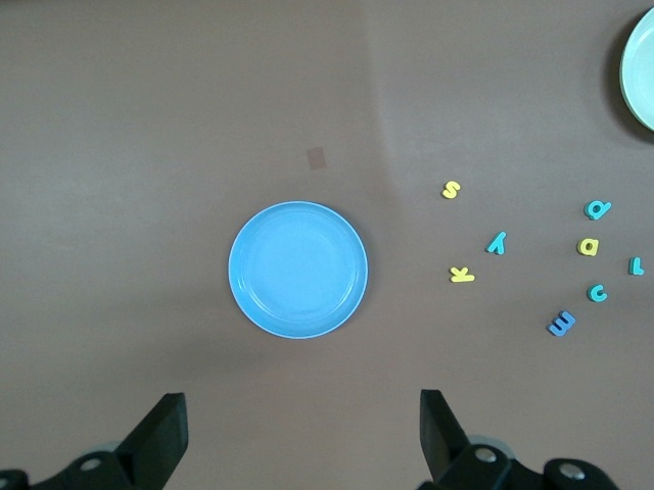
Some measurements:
> Is the blue plate at pixel (x=298, y=262) further left than the gripper is?
yes
> Tell me the along-axis distance from the gripper's tips to the blue plate at pixel (x=298, y=262). No need to be exact.
16 inches
